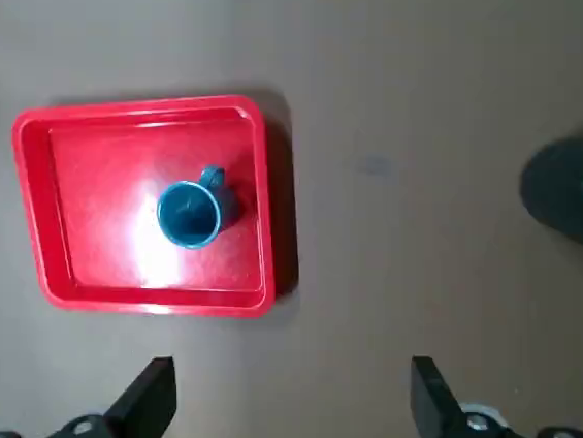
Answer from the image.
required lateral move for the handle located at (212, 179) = Left.
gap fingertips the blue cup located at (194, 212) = 14.6 inches.
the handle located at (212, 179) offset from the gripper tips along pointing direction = 11.5 inches.
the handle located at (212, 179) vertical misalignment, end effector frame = 2.6 inches up.
